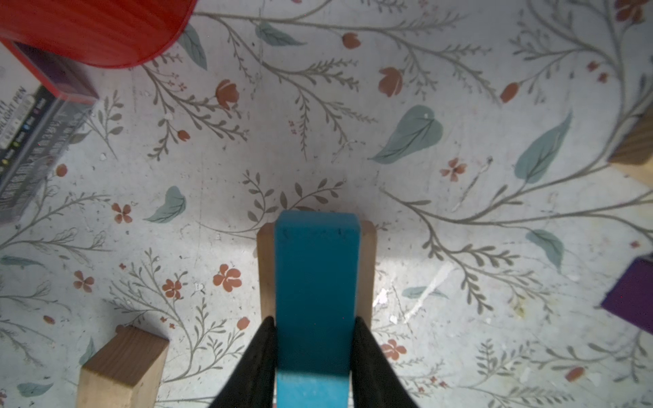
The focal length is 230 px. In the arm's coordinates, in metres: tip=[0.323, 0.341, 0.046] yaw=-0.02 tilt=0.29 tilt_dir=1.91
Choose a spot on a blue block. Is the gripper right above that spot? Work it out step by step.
Blue block: pixel (316, 282)
Where the gripper would land: (312, 330)
Gap right in the image ≈ 0.002 m
Gap up in the image ≈ 0.025 m
Image right, in the arm's axes = (cos(yaw), sin(yaw)) = (cos(-0.02), sin(-0.02)) = (1.000, -0.020)
Image up, in the arm's axes = (-sin(yaw), cos(yaw)) = (0.020, 1.000)
Move = gap right · image right + gap up · image up = 0.002 · (1.000, -0.020) + 0.025 · (0.020, 1.000) = (0.003, 0.025) m
New position = tip + move = (0.323, 0.341) + (0.003, 0.025) = (0.326, 0.366) m
Distance to move = √(0.003² + 0.025²) = 0.025 m
Lined up (within 0.02 m)? 0.025 ≥ 0.02, so no
